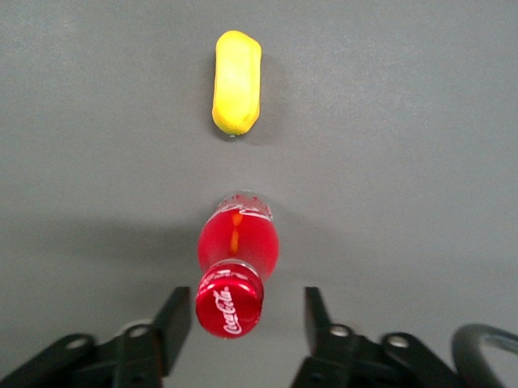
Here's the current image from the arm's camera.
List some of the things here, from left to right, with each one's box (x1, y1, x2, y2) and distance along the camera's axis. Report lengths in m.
- red Coca-Cola bottle: [196, 191, 279, 338], 0.156 m
- yellow toy fruit: [212, 31, 261, 135], 0.243 m

